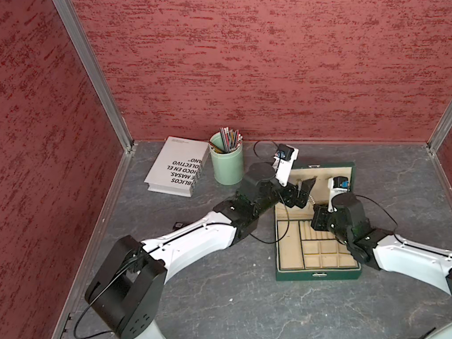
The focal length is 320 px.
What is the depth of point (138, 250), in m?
0.489
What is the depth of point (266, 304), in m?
0.857
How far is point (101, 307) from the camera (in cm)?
46.7
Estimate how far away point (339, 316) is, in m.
0.837
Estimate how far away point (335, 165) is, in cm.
88.9
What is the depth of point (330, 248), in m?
0.908
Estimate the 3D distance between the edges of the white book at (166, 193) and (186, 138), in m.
0.224
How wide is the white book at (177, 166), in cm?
16.7
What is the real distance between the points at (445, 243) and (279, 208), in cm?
51.6
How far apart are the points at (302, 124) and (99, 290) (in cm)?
89.8
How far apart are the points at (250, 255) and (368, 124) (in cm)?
66.2
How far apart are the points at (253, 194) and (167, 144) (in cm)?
64.4
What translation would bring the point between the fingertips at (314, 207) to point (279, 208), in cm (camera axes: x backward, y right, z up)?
-4.2, -9.9, -0.7
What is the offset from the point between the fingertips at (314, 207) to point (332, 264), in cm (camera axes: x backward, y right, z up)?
5.4, 3.9, -14.8
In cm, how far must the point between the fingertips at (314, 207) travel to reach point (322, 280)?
20.2
